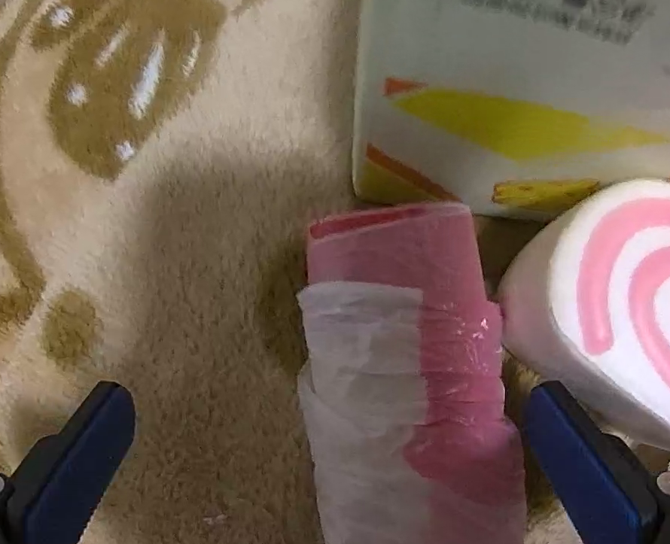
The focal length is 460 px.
What's the camera depth reading for the point seen at column 525, row 61? 2.4 inches
Is the spot at pixel column 214, row 356 more than 8 inches from where the picture was taken? Yes or no? No
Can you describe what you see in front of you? I'm looking down at a soft beige fabric surface with brown patterns on it. A pink and white wrapped item lies near the middle, with a pale box marked in yellow and orange above it and a white object with a pink swirl to its right. My two dark blue gripper fingers show at the lower left and lower right.
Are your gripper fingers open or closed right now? They are open, spread wide apart.
